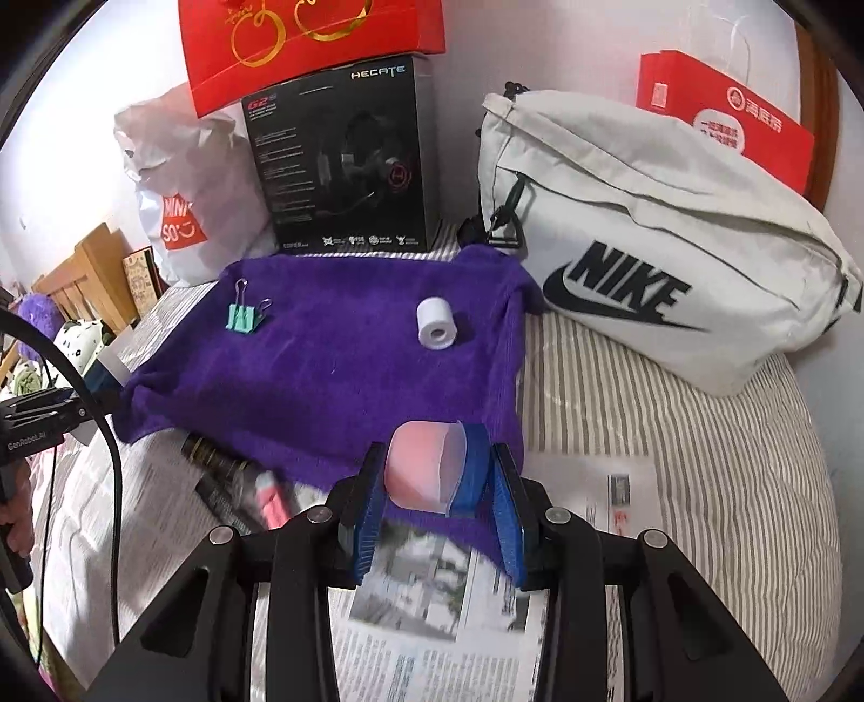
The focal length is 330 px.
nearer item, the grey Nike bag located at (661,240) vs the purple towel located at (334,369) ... grey Nike bag
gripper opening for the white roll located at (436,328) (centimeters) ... 3
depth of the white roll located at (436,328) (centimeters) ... 25
